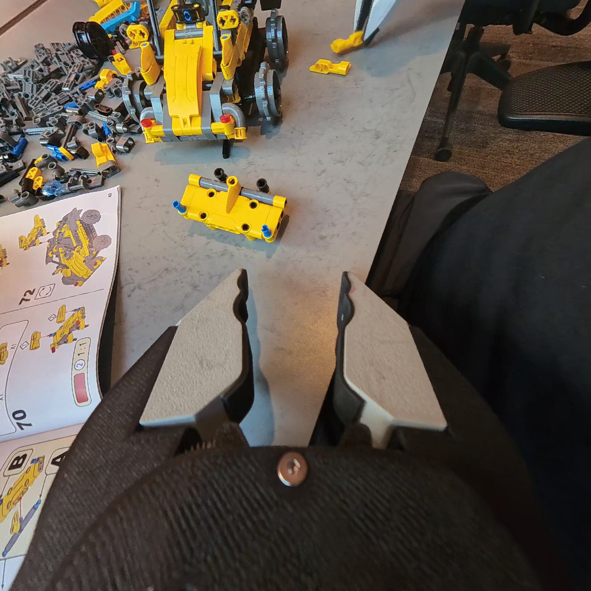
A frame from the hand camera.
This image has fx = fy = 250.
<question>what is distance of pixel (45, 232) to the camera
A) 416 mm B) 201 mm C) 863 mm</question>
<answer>B)</answer>
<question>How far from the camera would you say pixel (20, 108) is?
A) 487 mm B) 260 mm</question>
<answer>B)</answer>
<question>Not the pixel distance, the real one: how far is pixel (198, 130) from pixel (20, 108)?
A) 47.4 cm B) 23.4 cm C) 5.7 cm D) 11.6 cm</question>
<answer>B)</answer>
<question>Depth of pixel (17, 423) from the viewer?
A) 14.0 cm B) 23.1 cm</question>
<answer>A)</answer>
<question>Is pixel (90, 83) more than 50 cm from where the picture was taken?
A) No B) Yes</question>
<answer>A)</answer>
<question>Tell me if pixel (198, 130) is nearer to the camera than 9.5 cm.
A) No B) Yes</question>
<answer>A)</answer>
